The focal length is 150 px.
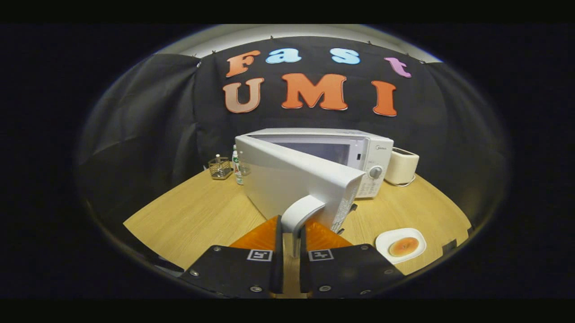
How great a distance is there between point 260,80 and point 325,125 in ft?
1.67

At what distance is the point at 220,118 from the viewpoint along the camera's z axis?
886mm

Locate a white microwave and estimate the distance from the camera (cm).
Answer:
(359, 152), 35.9 cm

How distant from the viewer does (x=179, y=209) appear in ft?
1.17

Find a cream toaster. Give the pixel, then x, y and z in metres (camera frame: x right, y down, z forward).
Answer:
(401, 167), at (0.411, -0.002, 0.438)

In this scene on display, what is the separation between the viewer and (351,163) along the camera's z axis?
0.38 metres

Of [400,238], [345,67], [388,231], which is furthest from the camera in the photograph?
[345,67]

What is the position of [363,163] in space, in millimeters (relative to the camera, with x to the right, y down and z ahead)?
(187, -13, 348)

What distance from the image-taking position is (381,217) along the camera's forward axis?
31.2cm

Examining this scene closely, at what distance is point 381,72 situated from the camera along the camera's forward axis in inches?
22.39

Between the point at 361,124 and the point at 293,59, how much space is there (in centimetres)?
60.7

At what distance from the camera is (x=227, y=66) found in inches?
28.16

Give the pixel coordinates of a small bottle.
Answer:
(236, 165)

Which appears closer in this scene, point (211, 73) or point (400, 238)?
point (400, 238)

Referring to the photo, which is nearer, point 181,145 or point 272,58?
point 272,58

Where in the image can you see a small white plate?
[385,240]

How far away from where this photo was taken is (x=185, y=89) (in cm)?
71.6

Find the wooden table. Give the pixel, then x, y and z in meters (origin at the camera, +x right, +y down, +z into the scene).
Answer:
[197, 215], at (-0.271, 0.160, 0.341)

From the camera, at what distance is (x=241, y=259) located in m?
0.06

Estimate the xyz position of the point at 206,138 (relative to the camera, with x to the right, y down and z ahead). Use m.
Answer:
(-0.634, -0.250, 0.952)

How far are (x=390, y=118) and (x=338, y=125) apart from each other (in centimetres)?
33.7

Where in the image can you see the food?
[403, 246]

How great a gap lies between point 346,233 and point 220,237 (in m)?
0.28
